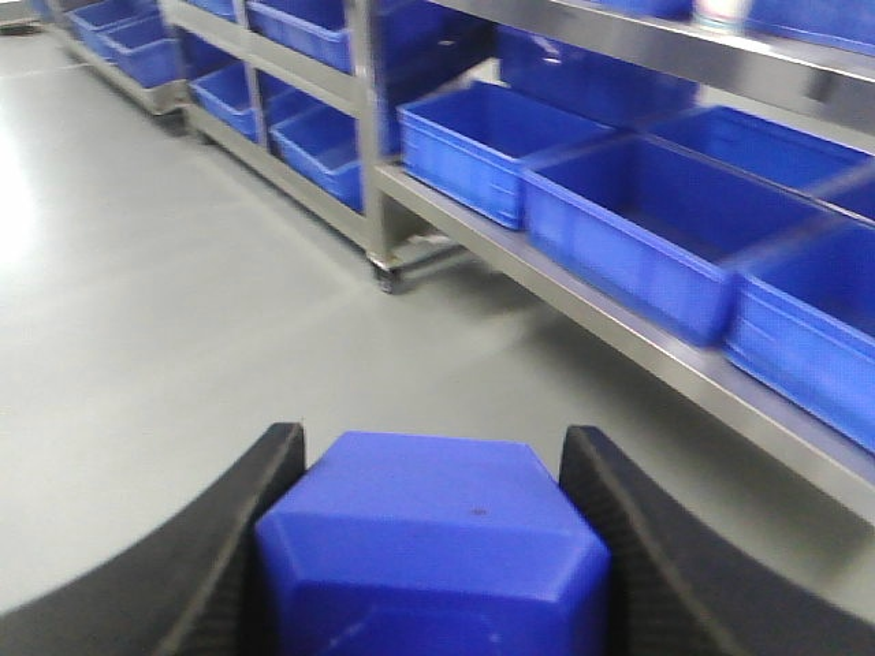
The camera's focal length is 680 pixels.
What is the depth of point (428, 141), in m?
1.569
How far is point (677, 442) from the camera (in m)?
1.469
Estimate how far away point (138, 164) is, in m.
2.594
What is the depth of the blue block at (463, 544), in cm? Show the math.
Physical size ≈ 4.7 cm
Endpoints: (259, 544), (603, 544)
Size in pixels = 603 - 259 = 344 px
Depth = focal length × physical size / size in pixels = 680 × 4.7 / 344 = 9.3 cm
